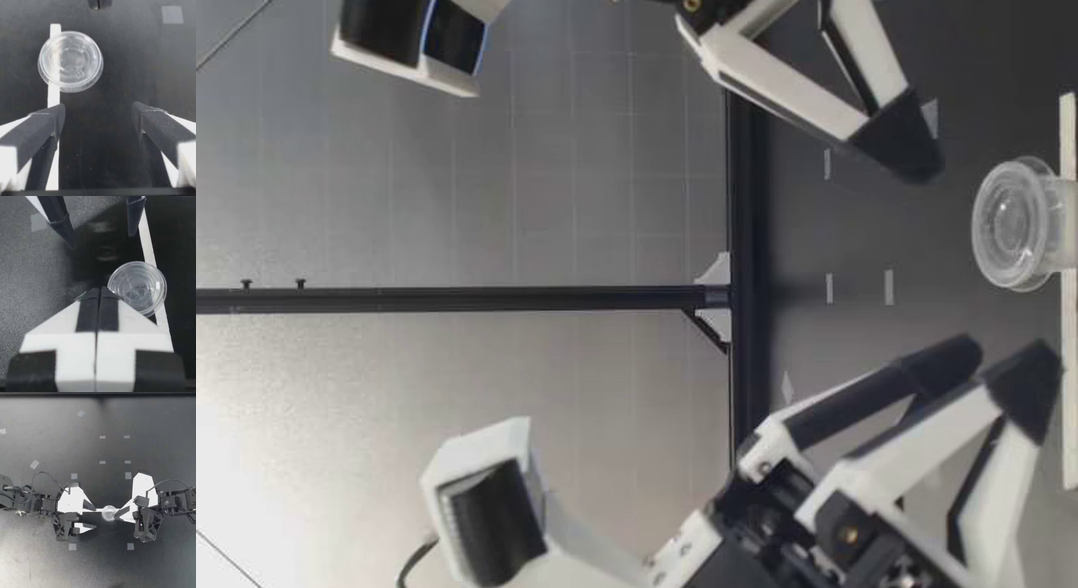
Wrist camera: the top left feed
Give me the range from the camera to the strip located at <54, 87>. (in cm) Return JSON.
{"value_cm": 20.9}
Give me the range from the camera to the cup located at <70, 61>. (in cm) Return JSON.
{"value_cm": 21.0}
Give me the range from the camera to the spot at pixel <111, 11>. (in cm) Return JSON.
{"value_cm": 23.3}
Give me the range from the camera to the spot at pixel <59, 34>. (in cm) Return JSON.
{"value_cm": 21.4}
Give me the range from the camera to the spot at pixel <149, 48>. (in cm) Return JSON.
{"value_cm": 22.4}
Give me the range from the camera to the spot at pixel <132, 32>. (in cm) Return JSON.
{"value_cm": 22.7}
